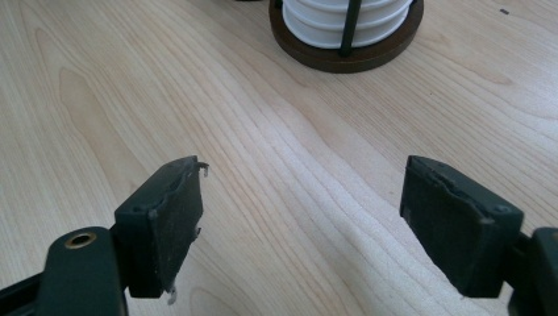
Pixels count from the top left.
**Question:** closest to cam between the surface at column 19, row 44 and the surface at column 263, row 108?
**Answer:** The surface at column 263, row 108 is closer to the camera.

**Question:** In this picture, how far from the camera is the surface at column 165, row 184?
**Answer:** Close to 3.0 inches.

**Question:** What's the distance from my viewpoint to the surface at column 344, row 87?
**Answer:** About 7.5 inches.

